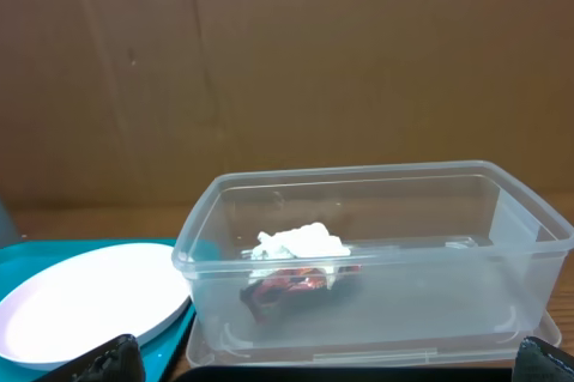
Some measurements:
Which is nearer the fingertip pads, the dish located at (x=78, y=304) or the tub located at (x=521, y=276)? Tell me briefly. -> Looks like the tub.
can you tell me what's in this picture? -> a clear plastic container with a crumpled white thing and something red inside sits on a wooden surface, next to a white plate on a teal tray.
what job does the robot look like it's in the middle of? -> moving items between container and plate
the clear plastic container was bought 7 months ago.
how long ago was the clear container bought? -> 7 months ago
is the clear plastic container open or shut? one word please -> open
